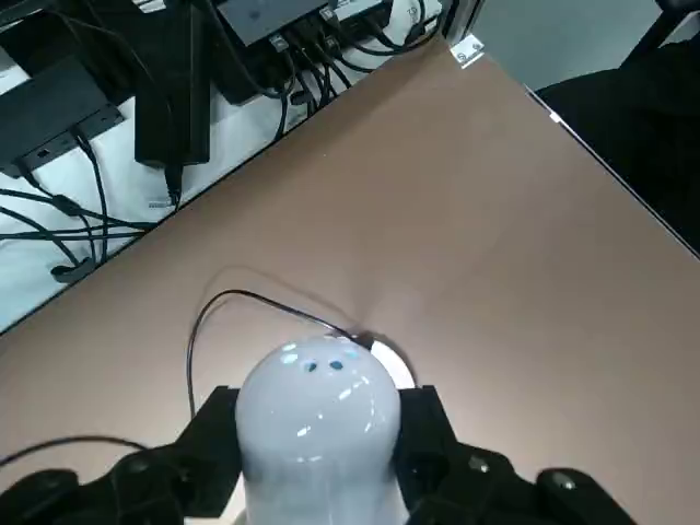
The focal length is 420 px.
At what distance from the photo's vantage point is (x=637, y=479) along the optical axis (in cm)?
47.5

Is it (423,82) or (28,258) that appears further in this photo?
(423,82)

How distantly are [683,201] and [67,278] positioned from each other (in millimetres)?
1001

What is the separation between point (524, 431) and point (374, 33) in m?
0.55

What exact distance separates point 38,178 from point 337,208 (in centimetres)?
37.2

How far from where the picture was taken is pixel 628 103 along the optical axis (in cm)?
84.5

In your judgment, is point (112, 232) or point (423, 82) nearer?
point (112, 232)

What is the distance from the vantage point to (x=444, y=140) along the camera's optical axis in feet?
1.86

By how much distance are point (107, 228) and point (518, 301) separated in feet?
1.65

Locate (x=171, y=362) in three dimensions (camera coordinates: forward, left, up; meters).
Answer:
(0.469, 0.203, -0.107)

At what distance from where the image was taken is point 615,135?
2.725 ft

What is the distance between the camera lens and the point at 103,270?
1.606ft

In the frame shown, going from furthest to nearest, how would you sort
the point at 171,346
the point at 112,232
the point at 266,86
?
the point at 266,86, the point at 112,232, the point at 171,346

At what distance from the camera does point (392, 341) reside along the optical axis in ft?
1.62

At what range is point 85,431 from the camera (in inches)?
17.52

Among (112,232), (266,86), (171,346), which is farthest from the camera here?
(266,86)

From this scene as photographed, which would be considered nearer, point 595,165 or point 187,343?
point 187,343

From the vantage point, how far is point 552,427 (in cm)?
48.3

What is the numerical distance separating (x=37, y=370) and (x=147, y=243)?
177 mm

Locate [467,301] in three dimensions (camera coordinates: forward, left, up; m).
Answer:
(0.513, -0.138, -0.042)

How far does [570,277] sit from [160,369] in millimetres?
502

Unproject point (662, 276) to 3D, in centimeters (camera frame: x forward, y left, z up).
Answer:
(54.1, -39.8, -1.2)

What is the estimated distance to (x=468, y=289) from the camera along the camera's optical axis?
51.7cm
